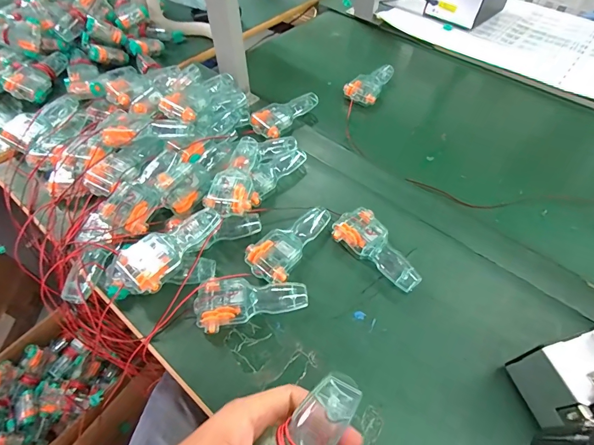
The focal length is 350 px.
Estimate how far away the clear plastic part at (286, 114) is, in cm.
59.5
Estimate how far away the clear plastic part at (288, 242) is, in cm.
45.4
